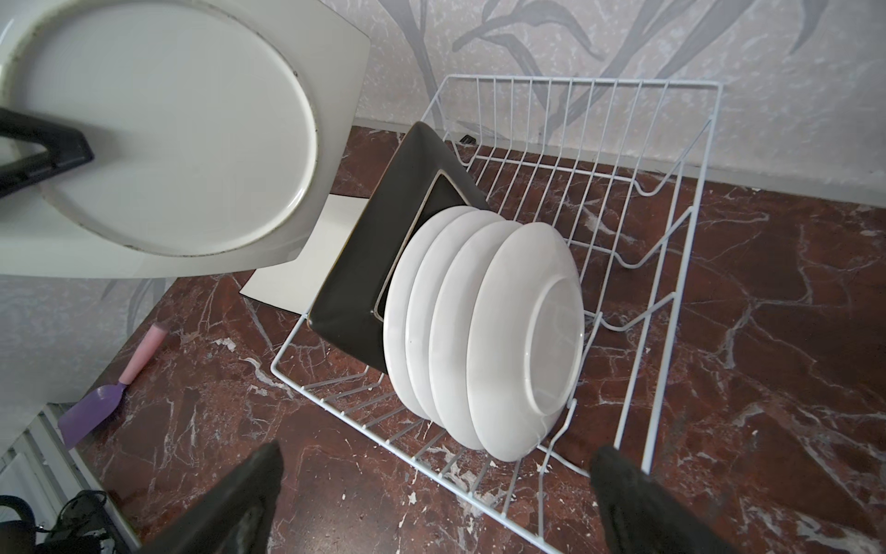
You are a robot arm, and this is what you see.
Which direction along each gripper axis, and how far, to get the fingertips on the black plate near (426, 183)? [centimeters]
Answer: The TCP reaches the black plate near (426, 183) after a tool-frame translation of 0.1 centimeters to the left, 3.5 centimeters up and 21.5 centimeters forward.
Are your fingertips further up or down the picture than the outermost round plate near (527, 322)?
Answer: In the picture, the fingertips appear further down.
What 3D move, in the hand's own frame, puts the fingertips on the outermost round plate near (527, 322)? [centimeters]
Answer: The TCP reaches the outermost round plate near (527, 322) after a tool-frame translation of 7.5 centimeters to the right, 4.5 centimeters down and 13.4 centimeters forward.
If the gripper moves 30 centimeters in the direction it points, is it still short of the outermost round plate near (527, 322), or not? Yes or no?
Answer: no
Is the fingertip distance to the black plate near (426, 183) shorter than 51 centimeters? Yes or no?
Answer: yes
